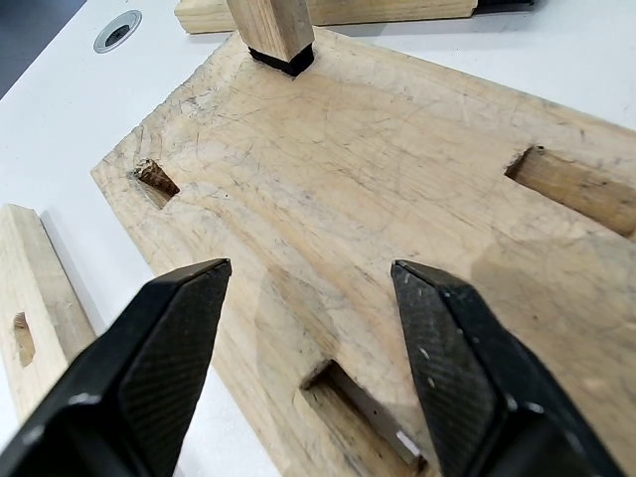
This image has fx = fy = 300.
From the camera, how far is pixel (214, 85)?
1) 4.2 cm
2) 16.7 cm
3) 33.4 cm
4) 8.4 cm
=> 2) 16.7 cm
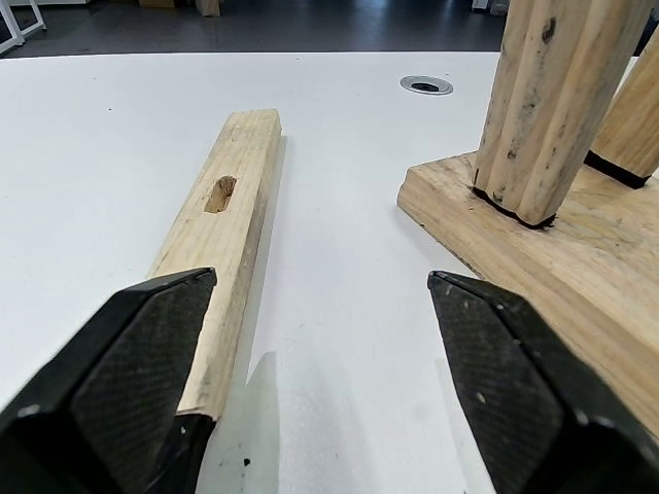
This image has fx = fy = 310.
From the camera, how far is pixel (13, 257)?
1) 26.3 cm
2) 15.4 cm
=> 2) 15.4 cm
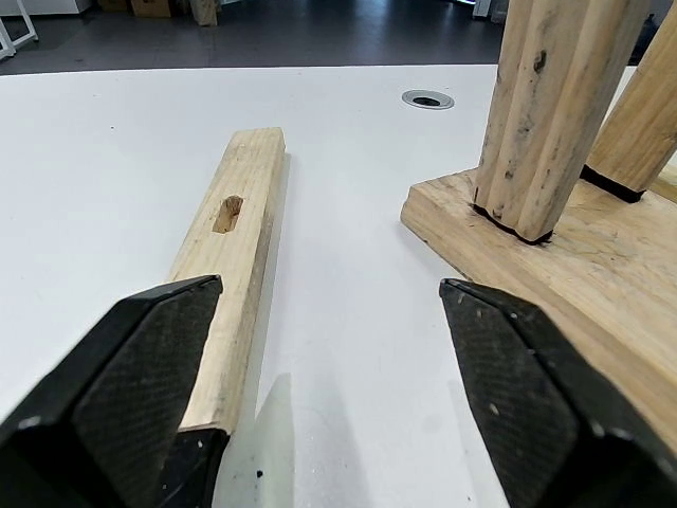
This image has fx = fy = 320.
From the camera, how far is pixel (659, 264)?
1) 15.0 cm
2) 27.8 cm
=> 1) 15.0 cm
